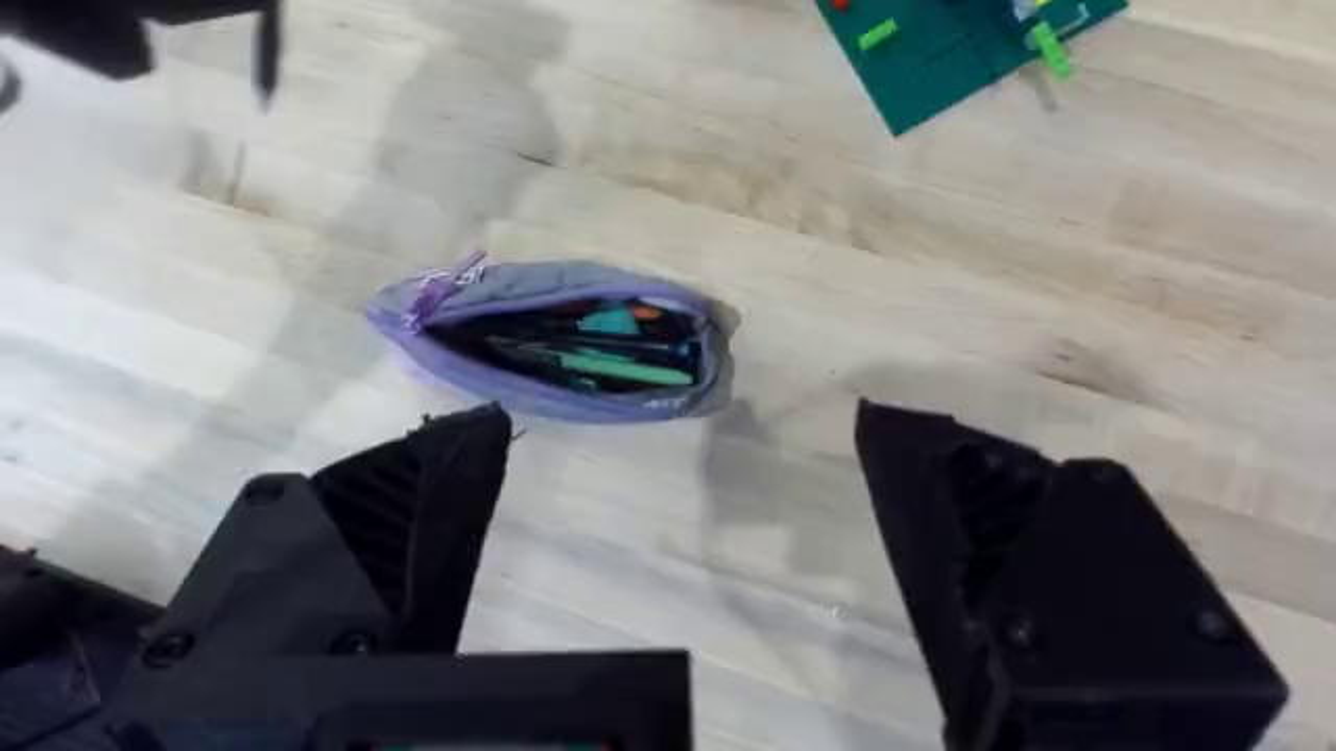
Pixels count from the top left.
**Question:** How long is the bag physically?
[A] 21 centimetres [B] 31 centimetres
**Answer:** A

